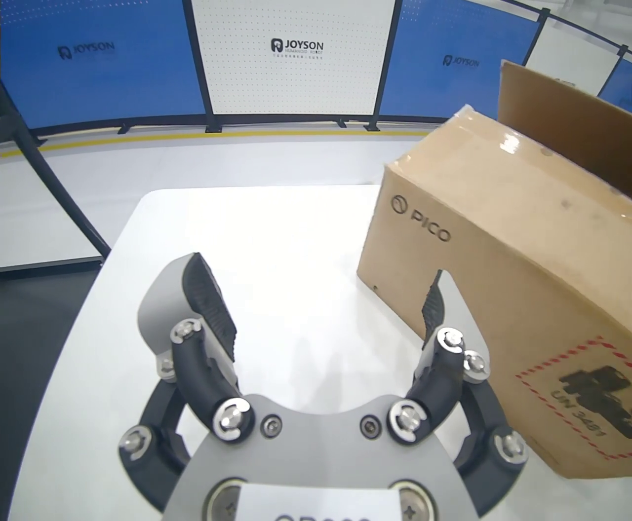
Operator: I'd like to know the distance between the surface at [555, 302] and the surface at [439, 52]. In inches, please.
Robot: It comes to 112.0 in.
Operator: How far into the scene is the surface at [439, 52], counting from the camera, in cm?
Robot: Close to 201.8 cm.
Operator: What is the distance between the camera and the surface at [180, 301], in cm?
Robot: About 8.5 cm from the camera.
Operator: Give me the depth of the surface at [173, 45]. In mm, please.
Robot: Roughly 1627 mm.
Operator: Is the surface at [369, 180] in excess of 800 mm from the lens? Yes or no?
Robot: yes
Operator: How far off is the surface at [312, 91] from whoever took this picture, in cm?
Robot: The camera is 207.1 cm from the surface at [312, 91].
